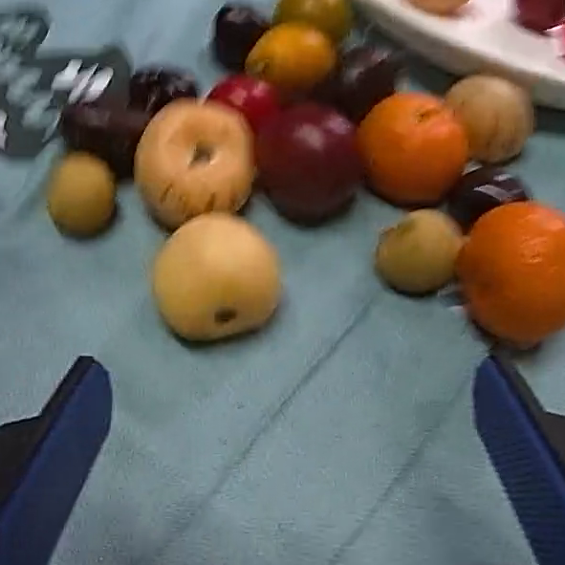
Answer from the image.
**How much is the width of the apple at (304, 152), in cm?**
about 3.5 cm

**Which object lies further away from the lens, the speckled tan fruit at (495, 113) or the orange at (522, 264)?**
the speckled tan fruit

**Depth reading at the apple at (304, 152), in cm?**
about 20.1 cm

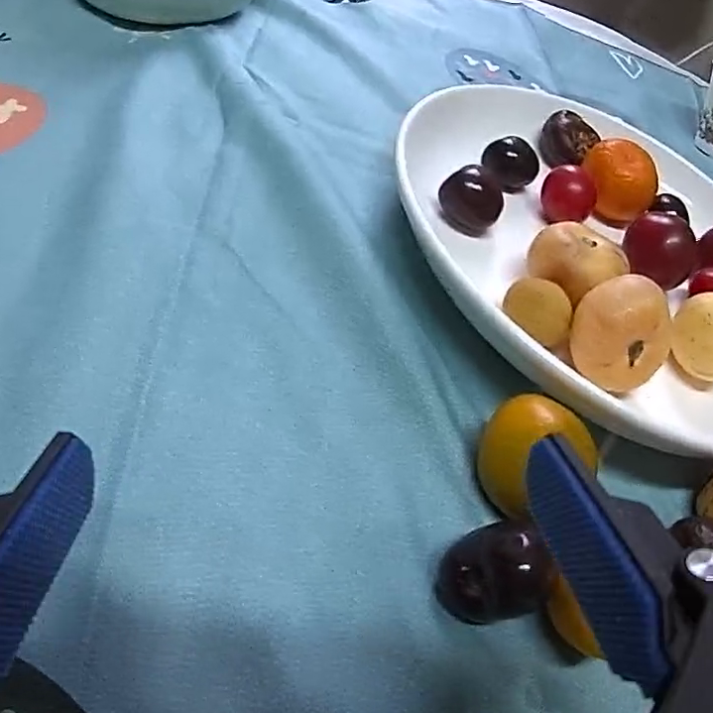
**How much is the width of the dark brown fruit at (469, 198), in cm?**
about 2.9 cm

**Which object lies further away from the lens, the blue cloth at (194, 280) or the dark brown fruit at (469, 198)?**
the dark brown fruit

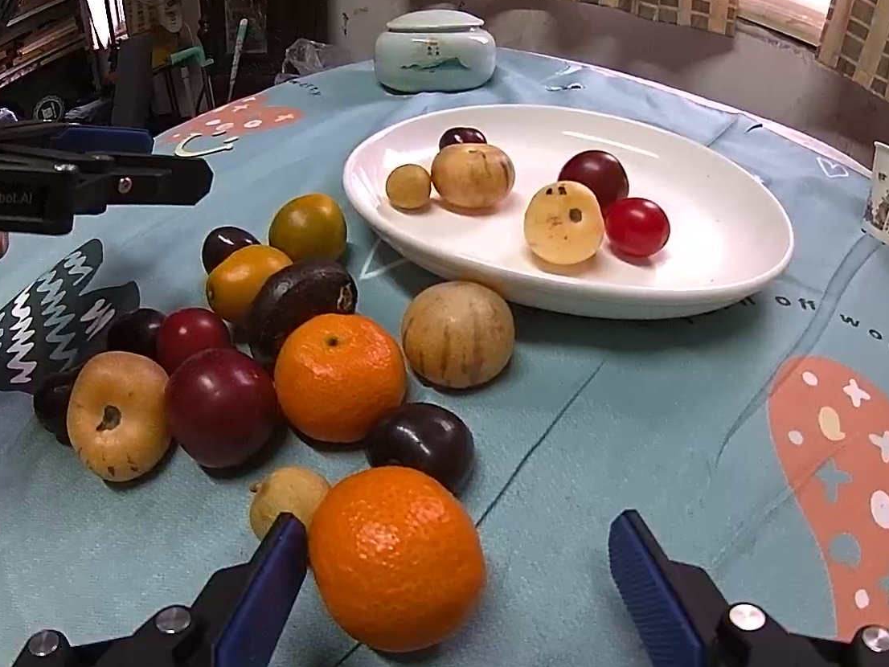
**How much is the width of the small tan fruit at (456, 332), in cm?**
about 4.0 cm

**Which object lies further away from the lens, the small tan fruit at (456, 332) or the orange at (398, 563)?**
the small tan fruit

